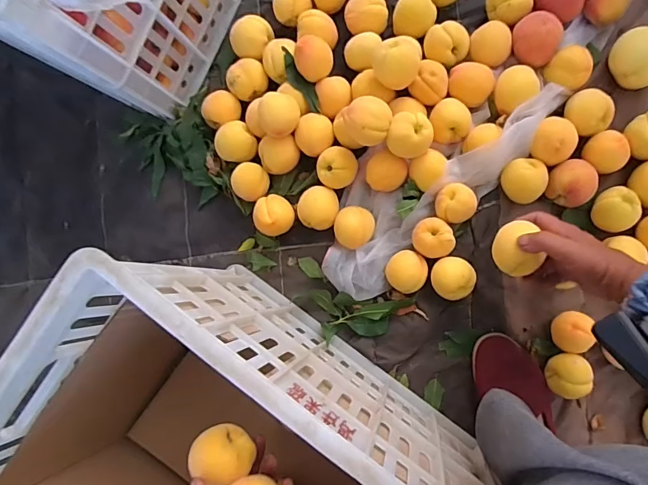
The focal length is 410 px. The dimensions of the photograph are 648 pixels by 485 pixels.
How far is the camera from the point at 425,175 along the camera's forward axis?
1.882ft

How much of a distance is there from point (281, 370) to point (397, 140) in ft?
1.061

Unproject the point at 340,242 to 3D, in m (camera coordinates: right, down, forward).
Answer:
(0.027, 0.001, 0.595)

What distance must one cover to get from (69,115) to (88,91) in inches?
2.01

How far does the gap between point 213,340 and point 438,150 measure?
0.404 metres

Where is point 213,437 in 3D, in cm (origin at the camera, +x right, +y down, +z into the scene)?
(-10.3, 18.7, 39.4)

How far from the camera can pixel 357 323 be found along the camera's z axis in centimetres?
60.3

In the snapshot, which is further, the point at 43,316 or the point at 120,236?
the point at 120,236

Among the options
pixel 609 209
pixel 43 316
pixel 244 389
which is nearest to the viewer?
pixel 244 389

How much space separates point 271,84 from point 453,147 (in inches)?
11.26

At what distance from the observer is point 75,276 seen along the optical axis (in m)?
0.374

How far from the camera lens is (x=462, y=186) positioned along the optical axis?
557 mm

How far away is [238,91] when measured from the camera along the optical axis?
64.3cm

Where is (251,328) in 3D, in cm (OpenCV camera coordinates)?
(-8.1, 10.1, 48.0)

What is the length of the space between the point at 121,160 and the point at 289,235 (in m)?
0.303

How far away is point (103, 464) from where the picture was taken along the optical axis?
0.577 m

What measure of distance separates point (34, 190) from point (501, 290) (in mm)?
769

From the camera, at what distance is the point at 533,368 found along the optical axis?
0.531 m

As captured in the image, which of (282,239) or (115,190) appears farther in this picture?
(115,190)

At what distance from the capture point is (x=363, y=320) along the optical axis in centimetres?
60.7

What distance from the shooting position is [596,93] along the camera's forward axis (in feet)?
1.720

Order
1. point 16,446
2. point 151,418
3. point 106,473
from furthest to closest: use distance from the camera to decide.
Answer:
point 151,418 > point 106,473 > point 16,446

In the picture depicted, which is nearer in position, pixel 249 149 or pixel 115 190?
pixel 249 149
